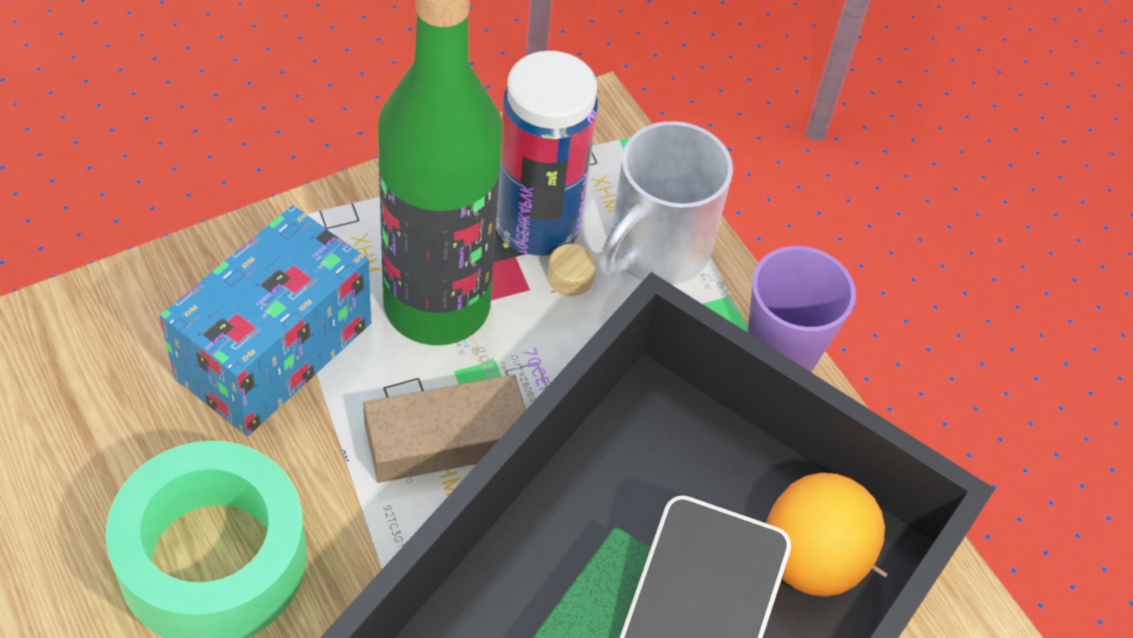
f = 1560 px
<question>what depth is the cylinder at pixel <571, 269> at</question>
<answer>about 110.0 centimeters</answer>
<question>In the actual world, the box at pixel <268, 319> is how far from the cylinder at pixel <571, 269>?</question>
<answer>about 22.5 centimeters</answer>
<question>The box at pixel <268, 319> vs point <358, 66>: is the first one farther from the camera?</question>
<answer>no</answer>
<question>which is nearer, point <138, 66> or the bottle at pixel <439, 185></question>
<answer>the bottle at pixel <439, 185></answer>
<question>What's the depth to point <188, 197>?</question>
<answer>about 191.3 centimeters</answer>
<question>How far apart, point to point, are the bottle at pixel <439, 185> and point <358, 66>?</question>
<answer>about 116.6 centimeters</answer>
<question>Point <26, 126> is further than point <373, 377> by how much?</question>
<answer>about 89.5 centimeters</answer>
<question>How far is point <188, 197> from point <138, 66>?</question>
<answer>about 23.2 centimeters</answer>
